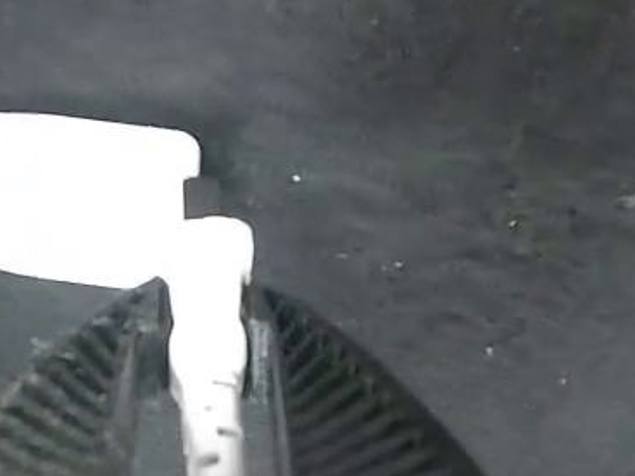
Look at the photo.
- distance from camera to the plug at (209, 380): 0.118 meters
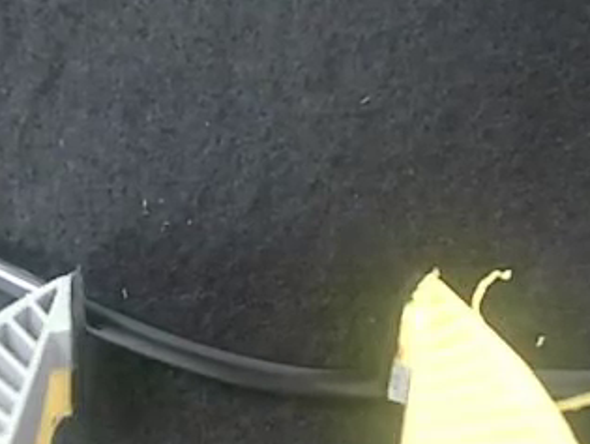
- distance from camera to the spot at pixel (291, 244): 0.134 meters
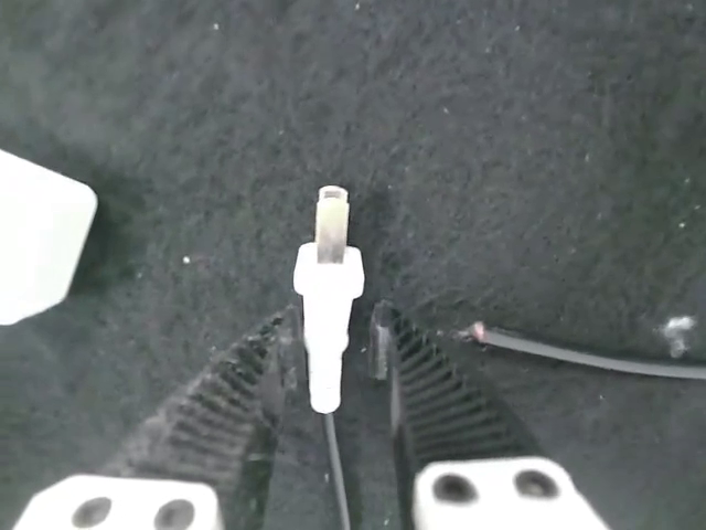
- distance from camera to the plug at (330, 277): 0.108 meters
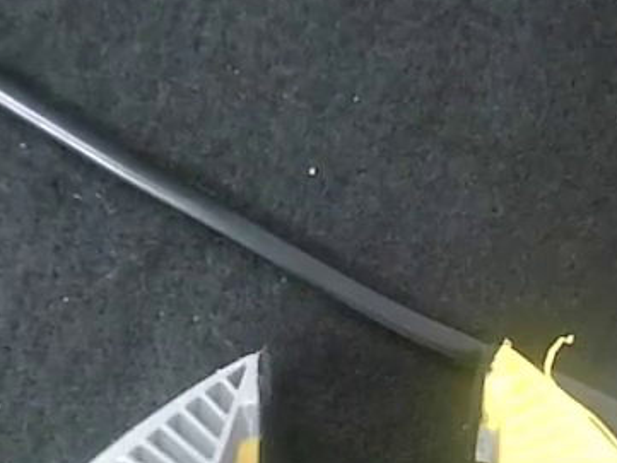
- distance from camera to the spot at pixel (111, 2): 0.124 meters
